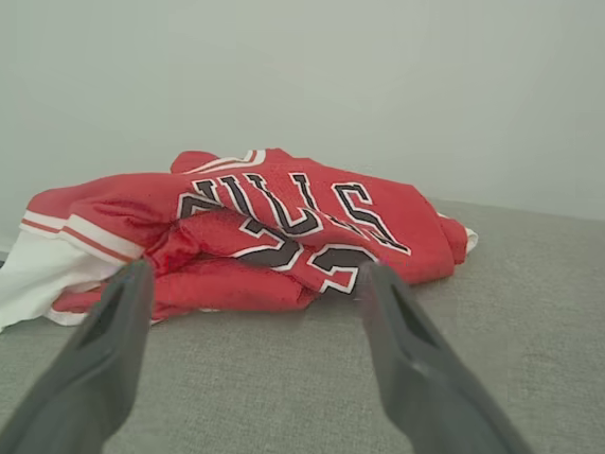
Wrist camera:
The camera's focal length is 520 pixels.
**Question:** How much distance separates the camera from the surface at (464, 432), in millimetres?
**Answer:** 74 millimetres

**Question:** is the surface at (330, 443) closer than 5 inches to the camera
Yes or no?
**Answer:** no

